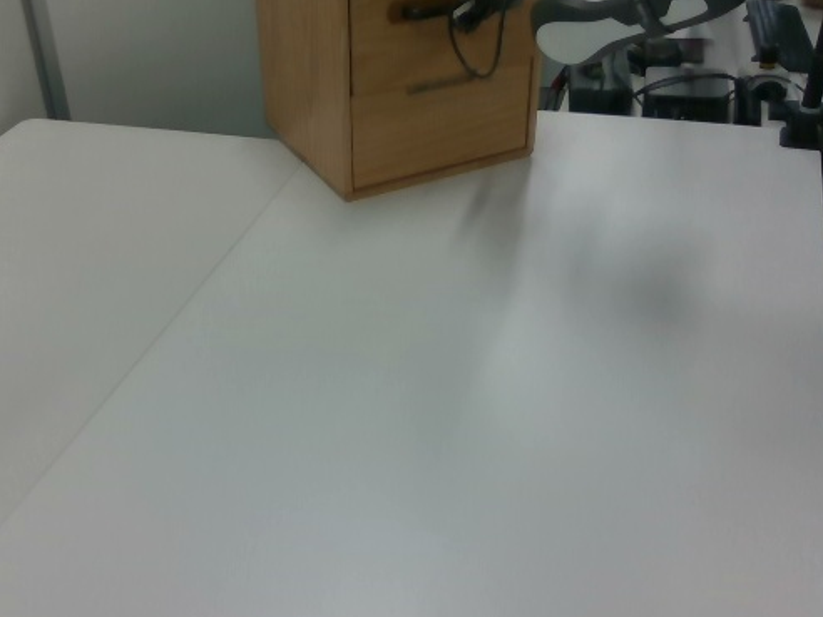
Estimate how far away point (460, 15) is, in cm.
137.5
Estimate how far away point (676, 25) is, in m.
1.09
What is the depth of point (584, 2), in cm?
114.0
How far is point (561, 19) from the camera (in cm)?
115.6
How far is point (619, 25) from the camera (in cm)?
112.1
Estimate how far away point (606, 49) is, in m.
1.16
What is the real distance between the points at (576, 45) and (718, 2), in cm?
16.8
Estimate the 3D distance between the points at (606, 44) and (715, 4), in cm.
13.5
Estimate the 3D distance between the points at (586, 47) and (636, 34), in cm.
6.1
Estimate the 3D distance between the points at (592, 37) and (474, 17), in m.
0.30
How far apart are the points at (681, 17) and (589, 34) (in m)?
0.10
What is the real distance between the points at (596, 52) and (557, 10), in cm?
6.6
